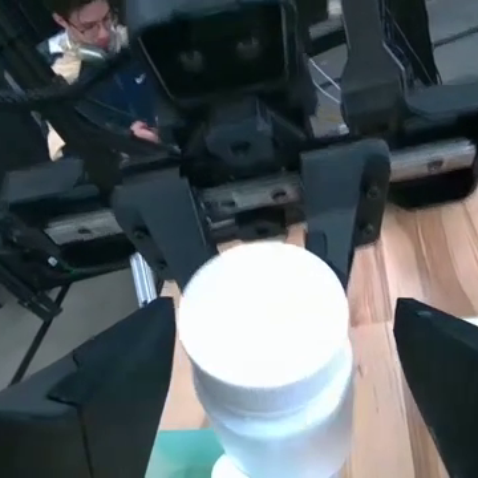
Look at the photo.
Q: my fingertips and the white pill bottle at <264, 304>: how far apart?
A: approximately 20 millimetres
